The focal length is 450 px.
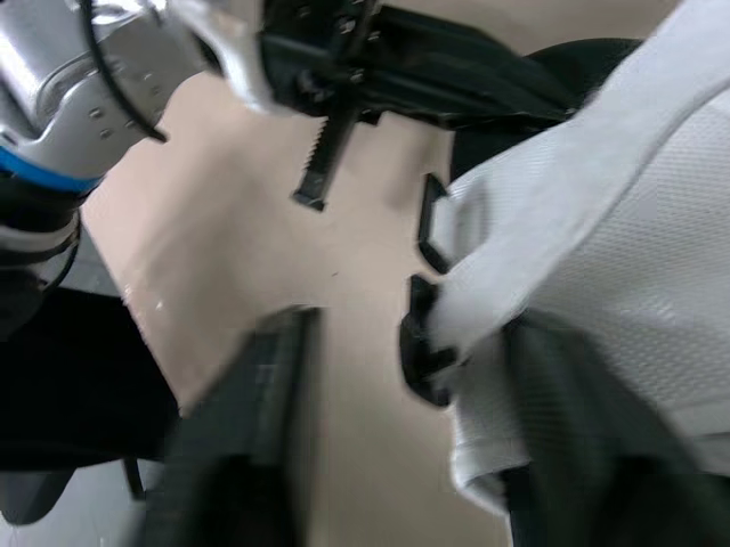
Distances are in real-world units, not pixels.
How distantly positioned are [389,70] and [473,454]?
0.394ft

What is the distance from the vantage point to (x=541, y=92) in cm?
13.8

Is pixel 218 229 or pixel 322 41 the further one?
pixel 218 229

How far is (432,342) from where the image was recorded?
3.60 inches

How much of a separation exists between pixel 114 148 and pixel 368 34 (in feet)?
0.431

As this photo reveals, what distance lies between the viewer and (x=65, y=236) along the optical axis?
240 mm

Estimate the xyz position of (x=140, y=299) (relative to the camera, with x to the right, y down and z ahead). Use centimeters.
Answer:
(-15.3, 1.5, 30.4)

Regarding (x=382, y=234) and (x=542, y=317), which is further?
(x=382, y=234)

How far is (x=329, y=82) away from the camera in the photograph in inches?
5.99

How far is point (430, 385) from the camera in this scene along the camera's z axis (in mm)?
89

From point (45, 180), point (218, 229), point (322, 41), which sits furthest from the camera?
point (218, 229)

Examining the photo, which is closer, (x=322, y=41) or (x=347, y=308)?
(x=322, y=41)

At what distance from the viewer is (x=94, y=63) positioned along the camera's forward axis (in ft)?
0.532

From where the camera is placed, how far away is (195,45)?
17.4cm

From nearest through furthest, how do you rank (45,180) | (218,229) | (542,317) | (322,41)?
(542,317) → (322,41) → (45,180) → (218,229)

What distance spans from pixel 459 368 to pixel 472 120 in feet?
0.299

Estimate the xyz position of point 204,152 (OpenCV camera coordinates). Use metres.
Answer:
(-0.109, -0.085, 0.301)

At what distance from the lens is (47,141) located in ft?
0.595

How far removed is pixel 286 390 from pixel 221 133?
0.266 meters

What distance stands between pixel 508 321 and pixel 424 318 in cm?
1.7

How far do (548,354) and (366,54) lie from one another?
118 mm

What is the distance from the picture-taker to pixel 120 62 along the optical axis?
0.175 meters

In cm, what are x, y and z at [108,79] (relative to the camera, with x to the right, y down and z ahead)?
(-9.7, -7.5, 16.7)
